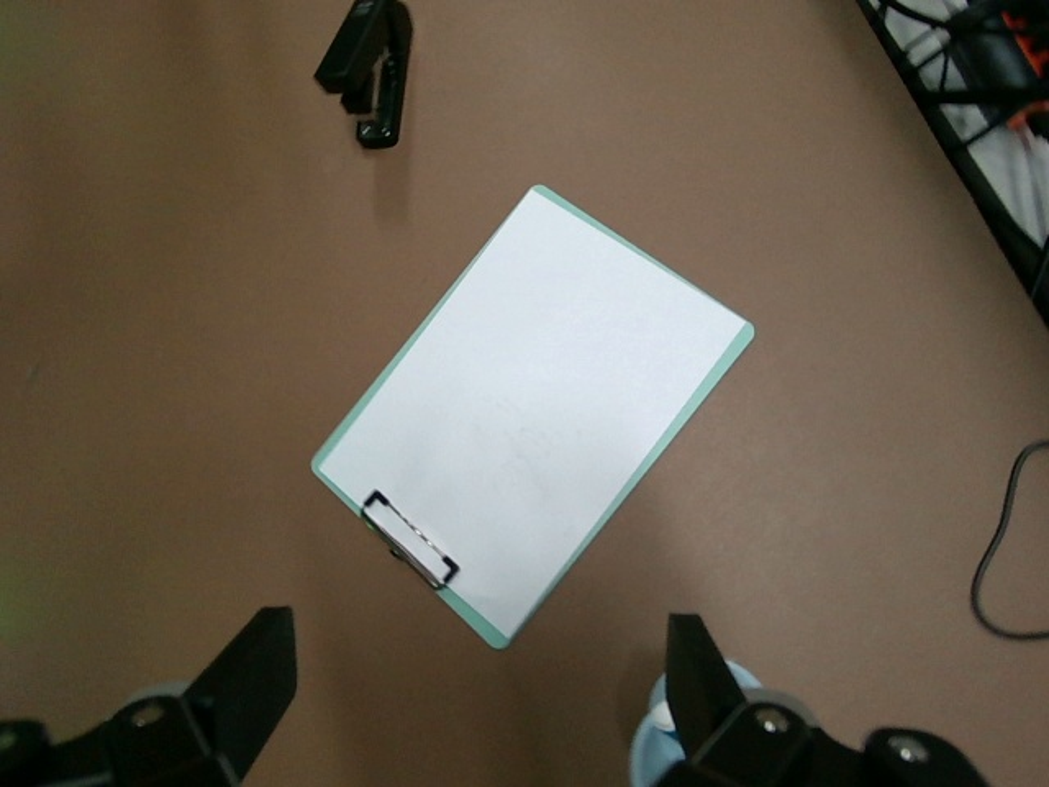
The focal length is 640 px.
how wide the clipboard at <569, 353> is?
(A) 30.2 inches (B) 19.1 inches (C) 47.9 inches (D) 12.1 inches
(D) 12.1 inches
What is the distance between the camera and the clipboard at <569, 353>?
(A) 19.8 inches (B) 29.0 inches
(A) 19.8 inches
